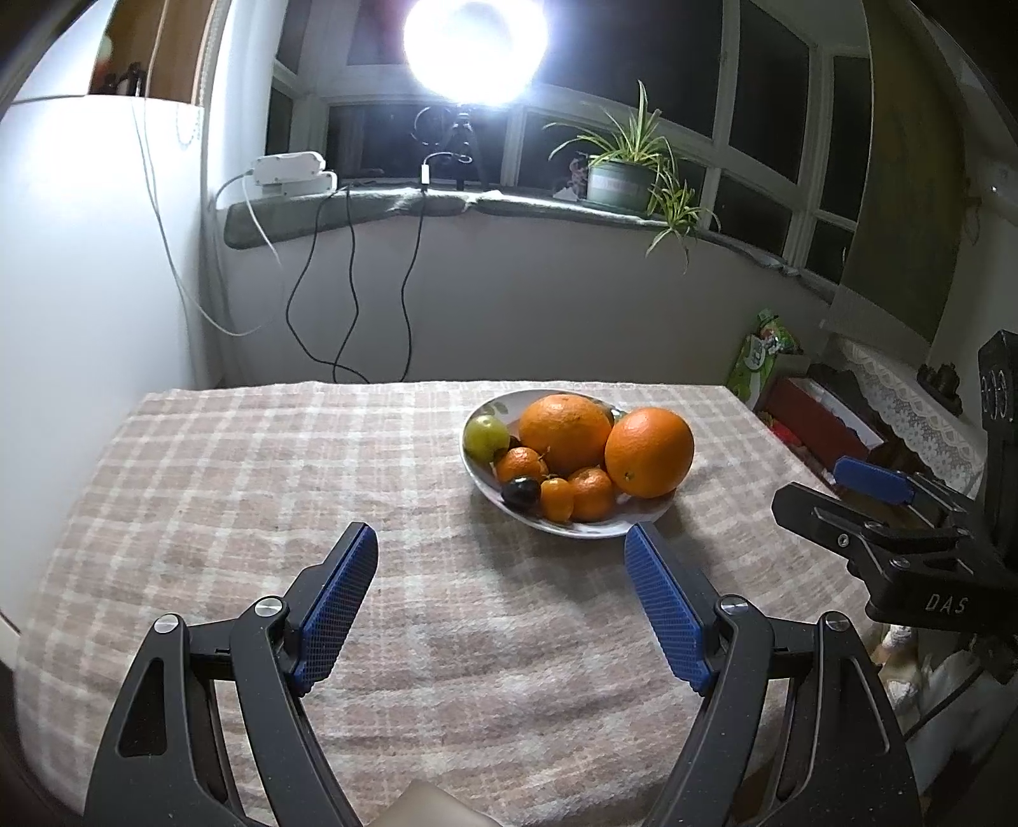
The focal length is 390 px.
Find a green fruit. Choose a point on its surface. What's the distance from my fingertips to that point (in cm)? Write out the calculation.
Where the fingertips would meet: at (501, 525), depth ~ 13.1 cm
Green fruit: at (485, 434), depth ~ 28.1 cm
Ahead = object depth - fingertip depth = 28.1 - 13.1 = 15.0 cm
Right of the fingertips ~ -1.1 cm
Down from the fingertips ~ -2.6 cm
Total distance = sqrt(ahead**2 + right**2 + down**2) = sqrt(15.0**2 + (-1.1)**2 + (-2.6)**2) = 15.3 cm
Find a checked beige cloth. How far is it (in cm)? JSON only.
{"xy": [500, 670], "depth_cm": 18.7}
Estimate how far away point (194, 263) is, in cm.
46.1
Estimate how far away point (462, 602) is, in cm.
22.2
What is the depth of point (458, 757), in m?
0.141
